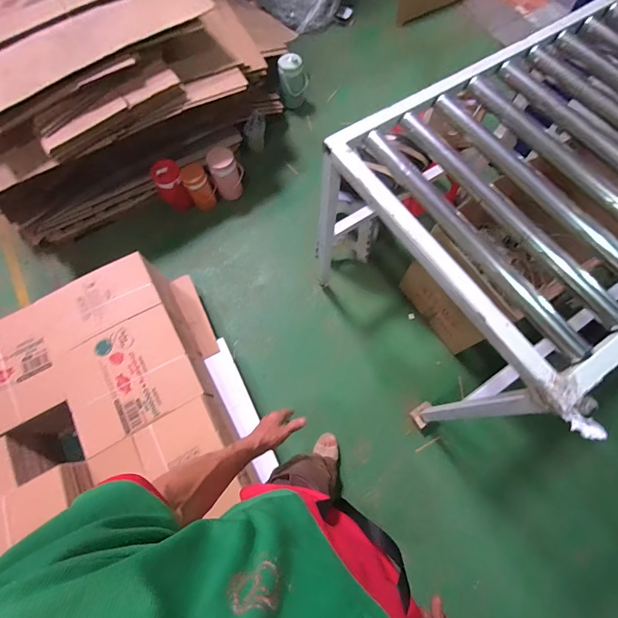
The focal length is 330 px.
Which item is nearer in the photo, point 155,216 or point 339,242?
point 339,242

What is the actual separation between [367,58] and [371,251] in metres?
1.388

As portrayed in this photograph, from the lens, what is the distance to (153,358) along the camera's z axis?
1.161 m

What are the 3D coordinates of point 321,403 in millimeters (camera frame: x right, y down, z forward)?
(58, 425, 1486)

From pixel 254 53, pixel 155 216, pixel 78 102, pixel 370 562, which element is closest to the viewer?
pixel 370 562

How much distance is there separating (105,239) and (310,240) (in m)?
1.086

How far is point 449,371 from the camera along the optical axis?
1456mm

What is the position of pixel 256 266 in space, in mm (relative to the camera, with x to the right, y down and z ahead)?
(-263, -211, 1652)

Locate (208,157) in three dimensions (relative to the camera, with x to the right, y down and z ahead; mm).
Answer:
(-489, -735, 1608)

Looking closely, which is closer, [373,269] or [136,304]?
[136,304]

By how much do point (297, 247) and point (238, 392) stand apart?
28.53 inches

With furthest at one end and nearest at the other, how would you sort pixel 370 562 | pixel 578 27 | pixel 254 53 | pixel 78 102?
pixel 254 53, pixel 78 102, pixel 578 27, pixel 370 562

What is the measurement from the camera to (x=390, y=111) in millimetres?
878

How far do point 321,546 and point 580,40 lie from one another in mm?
1512

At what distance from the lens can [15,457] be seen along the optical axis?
3.631ft

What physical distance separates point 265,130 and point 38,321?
4.719 feet

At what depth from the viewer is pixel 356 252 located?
161.8 centimetres

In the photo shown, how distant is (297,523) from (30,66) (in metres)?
1.804

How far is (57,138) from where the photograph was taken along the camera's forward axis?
1273 mm

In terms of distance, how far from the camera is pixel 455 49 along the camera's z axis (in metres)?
2.088

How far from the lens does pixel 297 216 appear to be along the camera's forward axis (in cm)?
161.2

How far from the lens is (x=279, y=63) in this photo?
1.809 meters

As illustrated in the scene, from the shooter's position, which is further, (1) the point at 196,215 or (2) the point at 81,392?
(1) the point at 196,215
